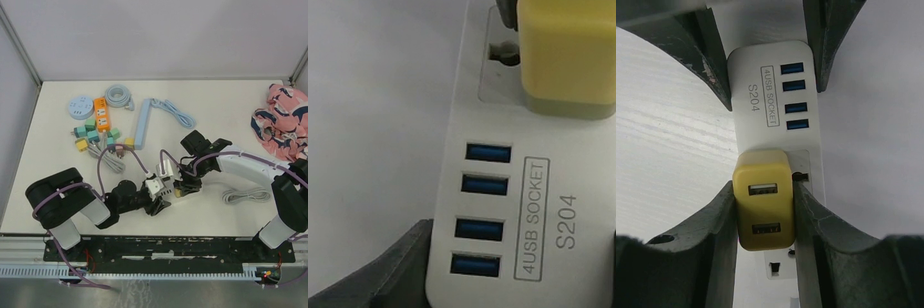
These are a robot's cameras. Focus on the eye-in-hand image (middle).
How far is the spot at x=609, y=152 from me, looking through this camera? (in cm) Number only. 12.6
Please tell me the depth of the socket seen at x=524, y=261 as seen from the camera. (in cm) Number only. 11.9
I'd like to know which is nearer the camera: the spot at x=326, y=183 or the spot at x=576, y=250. spot at x=576, y=250
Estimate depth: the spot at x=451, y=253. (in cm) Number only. 12.2
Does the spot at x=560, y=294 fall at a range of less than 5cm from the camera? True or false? False.
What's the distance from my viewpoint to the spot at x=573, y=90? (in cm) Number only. 11.5
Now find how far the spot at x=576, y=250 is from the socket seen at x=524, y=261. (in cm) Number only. 1.4
